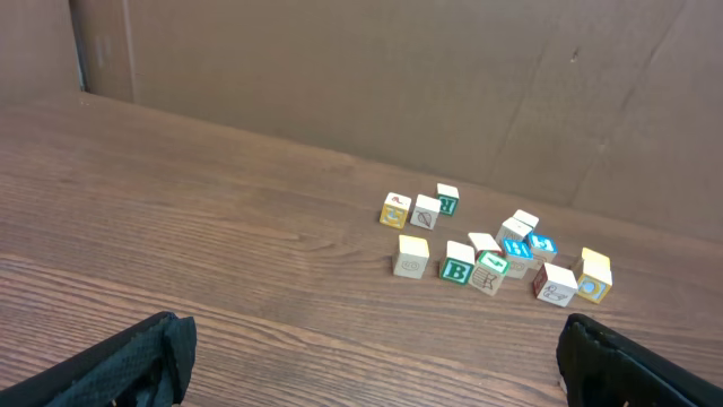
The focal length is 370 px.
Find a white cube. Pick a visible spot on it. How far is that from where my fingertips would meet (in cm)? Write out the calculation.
Where the fingertips would meet: at (359, 334), depth ≈ 9.5 cm
White cube: at (554, 284), depth ≈ 38.0 cm
Ahead = object depth - fingertip depth = 38.0 - 9.5 = 28.5 cm
Right of the fingertips ≈ 19.9 cm
Down from the fingertips ≈ 4.9 cm
Total distance = √(ahead² + right² + down²) = √(28.5² + 19.9² + 4.9²) = 35.1 cm
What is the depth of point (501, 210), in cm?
56.1
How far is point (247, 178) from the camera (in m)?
0.489
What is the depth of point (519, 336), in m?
0.342
